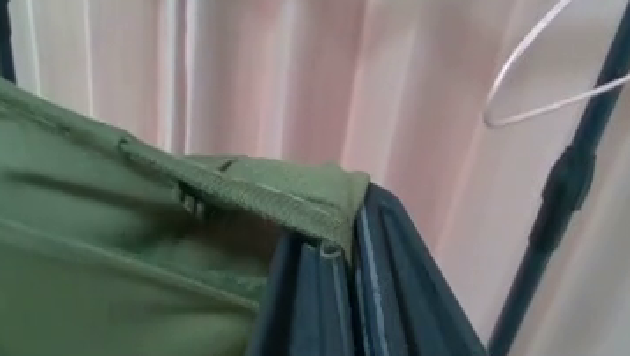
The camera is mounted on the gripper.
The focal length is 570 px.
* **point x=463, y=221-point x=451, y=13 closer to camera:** Point x=451, y=13
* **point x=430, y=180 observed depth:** 81 centimetres
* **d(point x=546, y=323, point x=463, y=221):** 20 centimetres
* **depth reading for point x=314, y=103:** 82 centimetres
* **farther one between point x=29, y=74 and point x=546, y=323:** Point x=29, y=74
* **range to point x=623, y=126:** 68 centimetres
